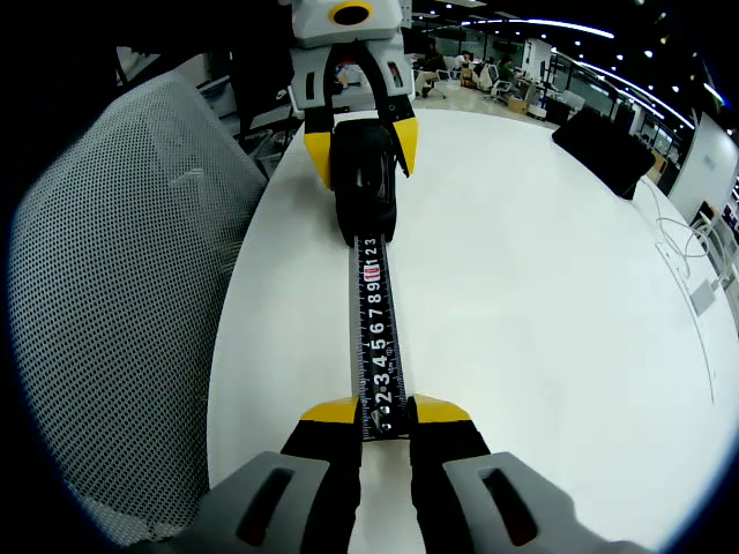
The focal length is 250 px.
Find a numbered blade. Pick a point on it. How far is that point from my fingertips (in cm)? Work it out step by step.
Where the fingertips would meet: pixel (385, 396), depth ≈ 12.5 cm
Numbered blade: pixel (383, 398), depth ≈ 11.6 cm
Forward = object depth − fingertip depth = 11.6 − 12.5 = -0.9 cm
Right of the fingertips ≈ -0.1 cm
Down from the fingertips ≈ -0.3 cm
Distance = √(forward² + right² + down²) = √((-0.9)² + (-0.1)² + (-0.3)²) = 1.0 cm
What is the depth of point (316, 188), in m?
0.246
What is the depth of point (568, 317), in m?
0.146
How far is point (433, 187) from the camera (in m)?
0.239
